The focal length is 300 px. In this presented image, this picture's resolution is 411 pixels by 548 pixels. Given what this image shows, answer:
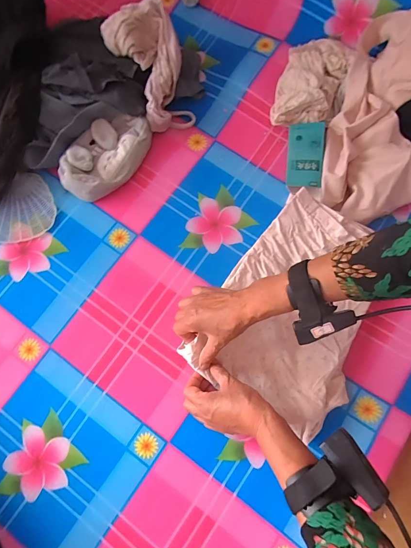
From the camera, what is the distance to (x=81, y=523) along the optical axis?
1.375 ft

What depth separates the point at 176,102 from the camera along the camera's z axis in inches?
23.82

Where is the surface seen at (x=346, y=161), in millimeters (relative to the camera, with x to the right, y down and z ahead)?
(233, -185, 526)

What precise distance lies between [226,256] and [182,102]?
0.317m

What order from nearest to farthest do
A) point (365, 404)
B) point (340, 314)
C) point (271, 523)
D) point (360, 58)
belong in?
point (340, 314), point (271, 523), point (365, 404), point (360, 58)

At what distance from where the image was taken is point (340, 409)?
45.8 cm

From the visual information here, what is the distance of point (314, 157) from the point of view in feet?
1.796

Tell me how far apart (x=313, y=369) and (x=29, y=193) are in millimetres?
582

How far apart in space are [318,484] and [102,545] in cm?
34.5

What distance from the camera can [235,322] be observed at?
15.03 inches

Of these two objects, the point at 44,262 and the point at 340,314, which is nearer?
the point at 340,314

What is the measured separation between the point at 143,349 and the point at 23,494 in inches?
10.90

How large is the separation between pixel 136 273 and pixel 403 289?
38.5 centimetres

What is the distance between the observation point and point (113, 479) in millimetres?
435

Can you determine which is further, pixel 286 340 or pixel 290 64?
pixel 290 64

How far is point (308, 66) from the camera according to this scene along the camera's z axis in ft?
1.942

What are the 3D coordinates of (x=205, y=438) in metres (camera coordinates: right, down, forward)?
(0.000, 0.251, 0.446)

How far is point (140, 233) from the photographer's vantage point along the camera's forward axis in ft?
1.793

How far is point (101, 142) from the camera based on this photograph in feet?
1.856

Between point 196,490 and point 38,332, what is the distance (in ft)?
1.159

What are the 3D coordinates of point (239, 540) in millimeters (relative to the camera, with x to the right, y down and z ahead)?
(49, 379, 408)

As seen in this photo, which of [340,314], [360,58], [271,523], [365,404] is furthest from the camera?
[360,58]
